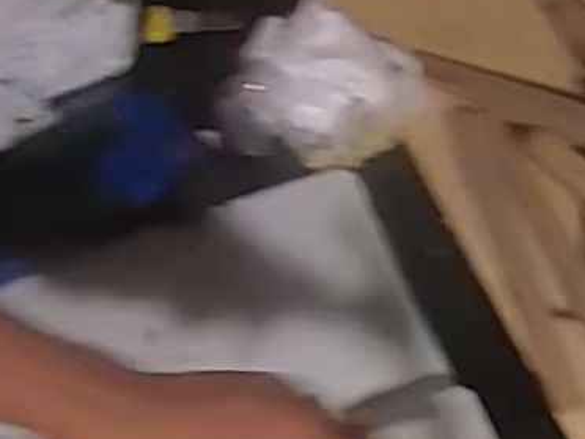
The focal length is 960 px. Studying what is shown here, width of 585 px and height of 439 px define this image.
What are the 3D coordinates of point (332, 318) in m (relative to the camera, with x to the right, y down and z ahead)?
(0.026, 0.065, 0.632)

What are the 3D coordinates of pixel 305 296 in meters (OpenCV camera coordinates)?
(0.009, 0.051, 0.640)

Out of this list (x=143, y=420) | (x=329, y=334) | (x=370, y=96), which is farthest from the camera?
(x=370, y=96)

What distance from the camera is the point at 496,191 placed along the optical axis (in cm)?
71.2

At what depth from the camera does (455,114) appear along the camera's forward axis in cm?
73.5

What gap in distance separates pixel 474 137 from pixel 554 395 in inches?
7.81

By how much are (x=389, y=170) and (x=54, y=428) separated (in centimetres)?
38.3

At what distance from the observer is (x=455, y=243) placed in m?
0.701

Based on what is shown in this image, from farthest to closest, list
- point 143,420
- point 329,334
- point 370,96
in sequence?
point 370,96
point 329,334
point 143,420

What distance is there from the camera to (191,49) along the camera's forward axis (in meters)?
0.733

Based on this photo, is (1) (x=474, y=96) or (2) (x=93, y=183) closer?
(2) (x=93, y=183)

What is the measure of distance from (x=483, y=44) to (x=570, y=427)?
1.066 feet

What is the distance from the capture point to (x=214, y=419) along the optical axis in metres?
0.382

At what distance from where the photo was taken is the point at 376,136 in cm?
69.5

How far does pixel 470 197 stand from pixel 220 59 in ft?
0.696

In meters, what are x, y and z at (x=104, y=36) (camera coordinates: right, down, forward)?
(-0.136, -0.132, 0.692)

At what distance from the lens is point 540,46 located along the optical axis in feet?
2.556

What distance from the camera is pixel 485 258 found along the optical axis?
694 mm

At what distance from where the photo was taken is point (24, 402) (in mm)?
388

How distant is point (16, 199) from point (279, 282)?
190 millimetres

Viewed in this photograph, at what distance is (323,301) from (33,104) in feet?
0.811

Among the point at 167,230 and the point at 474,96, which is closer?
the point at 167,230
